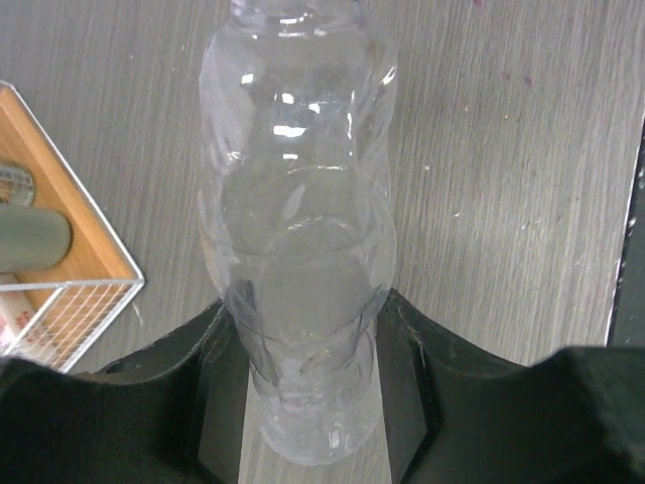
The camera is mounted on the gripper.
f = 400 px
Measured from the camera, the surface at (573,152) is 10.1 inches away.
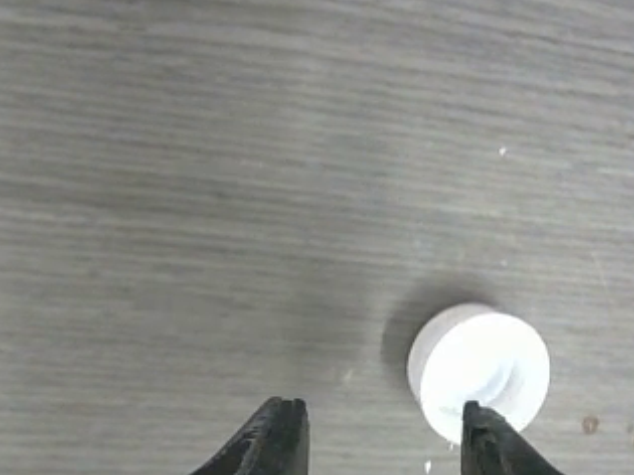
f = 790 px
Measured from the camera, the surface at (250,473) is 4.1 inches away.
